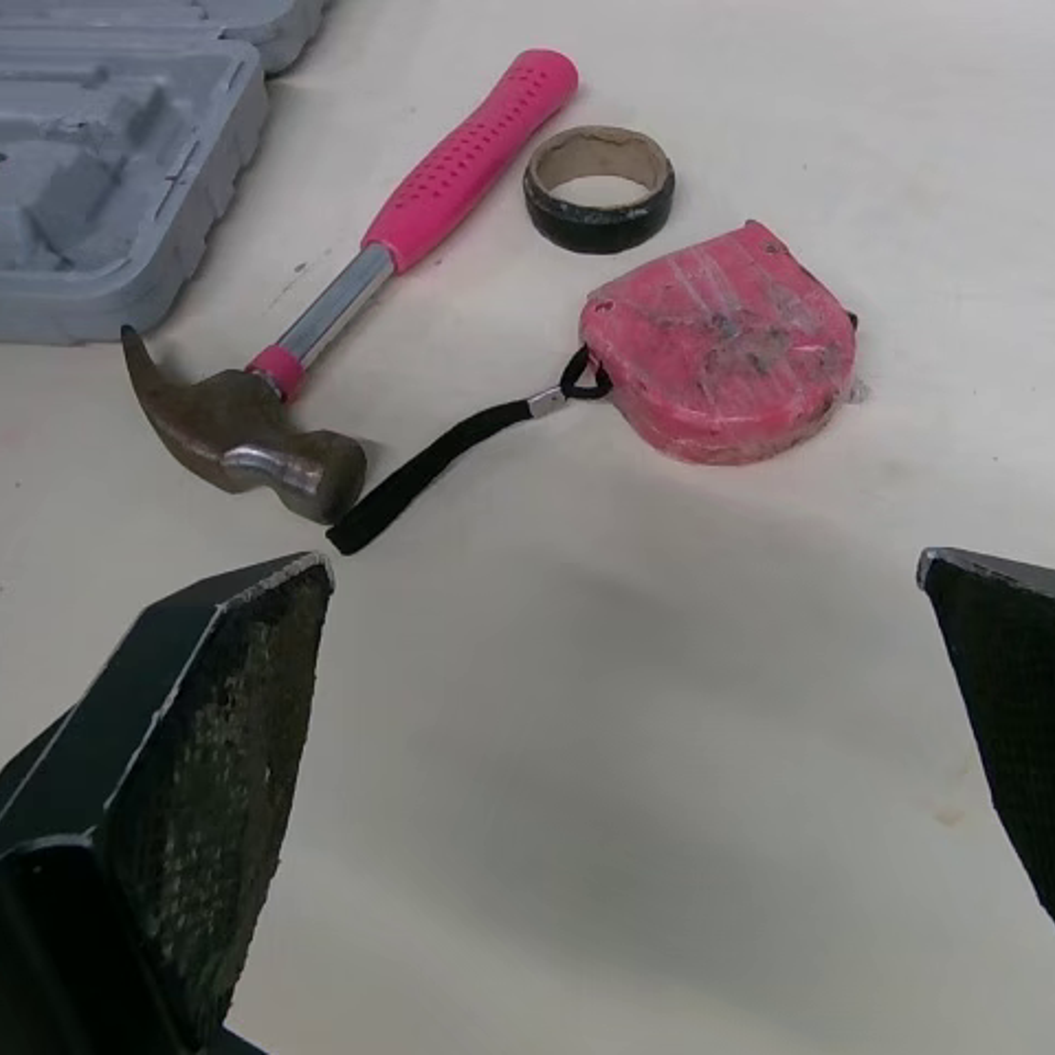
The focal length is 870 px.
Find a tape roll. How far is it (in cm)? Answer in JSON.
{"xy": [579, 152], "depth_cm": 25.7}
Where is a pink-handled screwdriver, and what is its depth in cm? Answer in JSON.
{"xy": [458, 174], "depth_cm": 24.7}
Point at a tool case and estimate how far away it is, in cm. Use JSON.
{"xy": [47, 152], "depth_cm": 25.0}
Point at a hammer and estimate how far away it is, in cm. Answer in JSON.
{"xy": [223, 427], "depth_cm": 19.8}
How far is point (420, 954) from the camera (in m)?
0.140
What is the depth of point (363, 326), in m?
0.233
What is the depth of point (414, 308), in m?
0.237
